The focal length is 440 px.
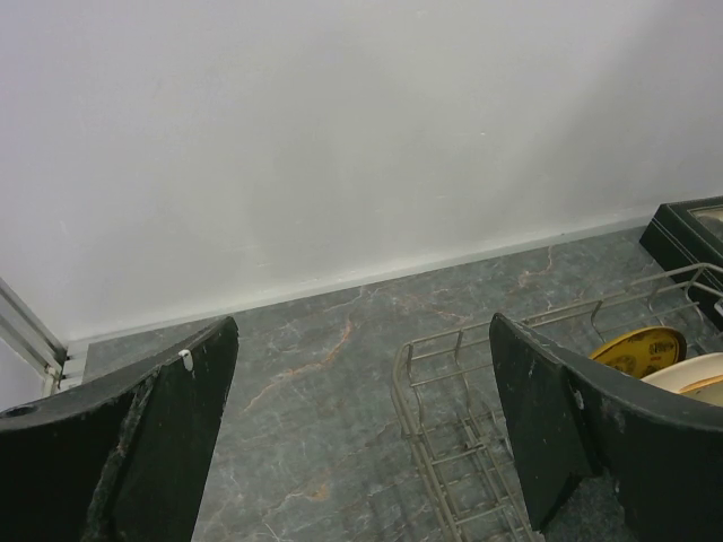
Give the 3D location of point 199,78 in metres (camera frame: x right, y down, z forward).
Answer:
(-0.163, -0.188, 0.424)

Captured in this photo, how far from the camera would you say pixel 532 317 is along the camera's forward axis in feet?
1.906

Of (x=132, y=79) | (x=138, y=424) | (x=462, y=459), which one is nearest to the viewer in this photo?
(x=138, y=424)

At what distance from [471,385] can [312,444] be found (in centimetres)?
19.9

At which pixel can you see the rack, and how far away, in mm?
[452, 418], 502 mm

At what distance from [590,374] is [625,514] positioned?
28mm

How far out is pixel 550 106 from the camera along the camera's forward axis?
22.13 inches

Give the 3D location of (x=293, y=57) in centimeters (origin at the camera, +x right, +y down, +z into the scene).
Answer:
(-7.4, -21.4, 43.6)

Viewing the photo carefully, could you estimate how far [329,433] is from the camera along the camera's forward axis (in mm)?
493

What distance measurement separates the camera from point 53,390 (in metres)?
0.546

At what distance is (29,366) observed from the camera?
1.795ft

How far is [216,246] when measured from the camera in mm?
562

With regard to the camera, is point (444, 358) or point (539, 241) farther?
point (539, 241)

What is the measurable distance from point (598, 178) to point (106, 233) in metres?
0.684

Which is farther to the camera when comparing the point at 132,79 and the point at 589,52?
the point at 589,52

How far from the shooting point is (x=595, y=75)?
0.548 m

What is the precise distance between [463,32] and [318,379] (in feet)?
1.398

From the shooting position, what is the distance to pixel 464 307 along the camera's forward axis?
2.018 ft
